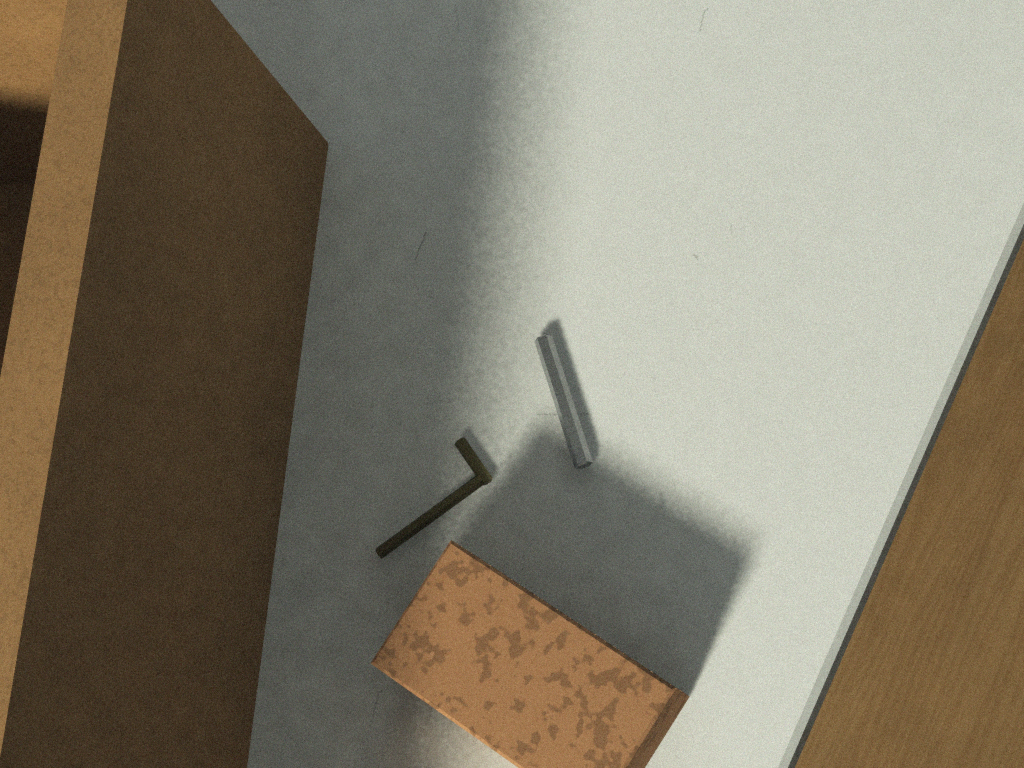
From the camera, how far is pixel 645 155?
0.424m

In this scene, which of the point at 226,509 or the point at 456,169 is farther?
the point at 456,169

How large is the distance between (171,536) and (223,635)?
0.134ft

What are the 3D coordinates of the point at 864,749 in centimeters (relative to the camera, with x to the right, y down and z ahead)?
(26.7, 27.7, 119.0)

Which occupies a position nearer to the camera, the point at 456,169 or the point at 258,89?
the point at 258,89

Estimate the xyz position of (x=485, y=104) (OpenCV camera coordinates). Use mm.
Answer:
(-7, -78, 439)

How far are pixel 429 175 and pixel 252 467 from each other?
0.319 feet

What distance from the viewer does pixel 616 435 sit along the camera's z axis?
40.5 cm

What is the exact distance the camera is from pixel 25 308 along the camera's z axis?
31.5 cm

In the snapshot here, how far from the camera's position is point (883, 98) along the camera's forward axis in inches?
16.26

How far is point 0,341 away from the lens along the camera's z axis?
45.0 centimetres

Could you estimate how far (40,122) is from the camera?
1.359ft

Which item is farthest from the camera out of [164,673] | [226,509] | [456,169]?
[456,169]

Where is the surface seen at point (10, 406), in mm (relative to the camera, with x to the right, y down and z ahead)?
(-99, 4, 310)

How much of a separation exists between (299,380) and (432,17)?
11.2 centimetres

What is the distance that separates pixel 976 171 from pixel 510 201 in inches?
4.82

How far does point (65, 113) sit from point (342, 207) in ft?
0.406

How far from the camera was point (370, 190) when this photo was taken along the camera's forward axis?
1.442ft

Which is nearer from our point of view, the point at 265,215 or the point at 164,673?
the point at 164,673

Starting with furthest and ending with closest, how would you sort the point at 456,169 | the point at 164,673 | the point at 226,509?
the point at 456,169
the point at 226,509
the point at 164,673

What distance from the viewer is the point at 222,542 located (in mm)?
385

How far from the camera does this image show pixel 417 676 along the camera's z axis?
14.63 inches

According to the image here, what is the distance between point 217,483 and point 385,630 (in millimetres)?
61
